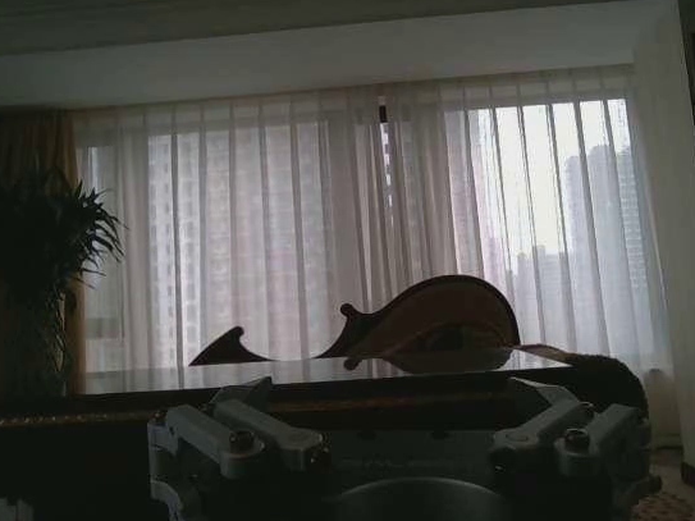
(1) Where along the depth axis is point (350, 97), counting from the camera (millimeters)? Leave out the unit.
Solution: 3125
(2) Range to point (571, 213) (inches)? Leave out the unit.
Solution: 117
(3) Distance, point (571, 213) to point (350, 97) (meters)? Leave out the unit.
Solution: 1.53
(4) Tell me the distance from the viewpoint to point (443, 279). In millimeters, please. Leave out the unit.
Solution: 2362
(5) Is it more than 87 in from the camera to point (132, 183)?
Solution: yes
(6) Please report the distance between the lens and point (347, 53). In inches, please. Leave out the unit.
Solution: 100
